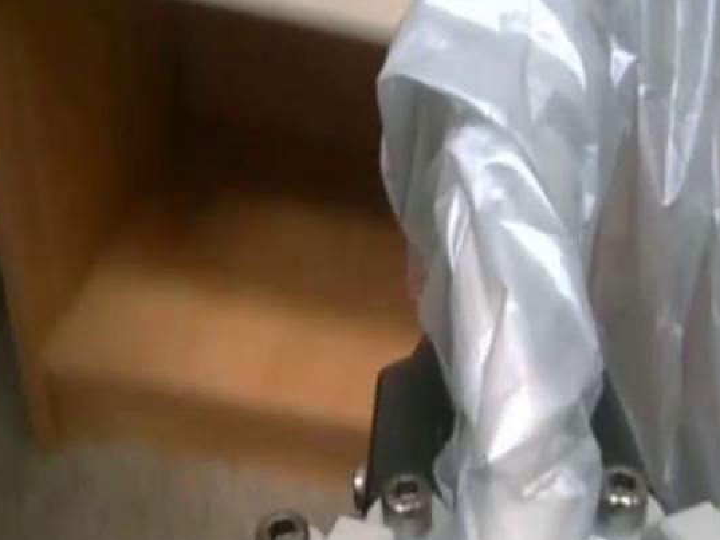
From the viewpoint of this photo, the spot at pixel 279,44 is 65 cm away.
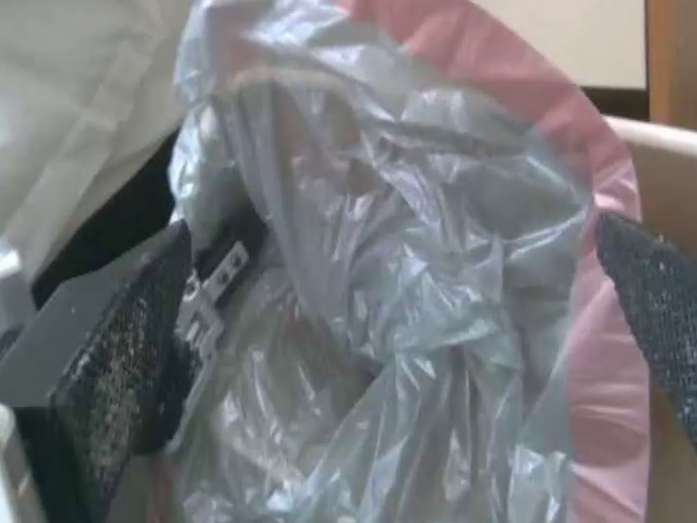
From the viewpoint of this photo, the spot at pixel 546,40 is 39 cm away.
